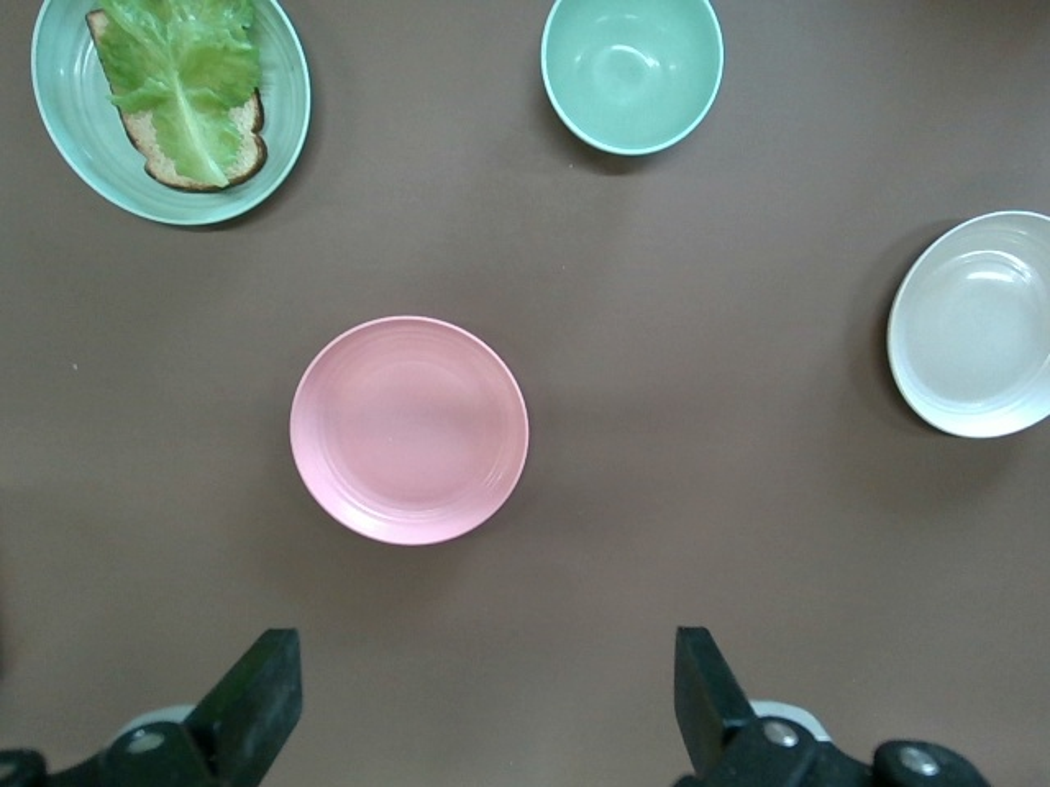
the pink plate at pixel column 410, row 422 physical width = 7.7 in
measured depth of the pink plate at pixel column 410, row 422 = 21.8 in
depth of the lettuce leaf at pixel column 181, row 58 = 17.9 in
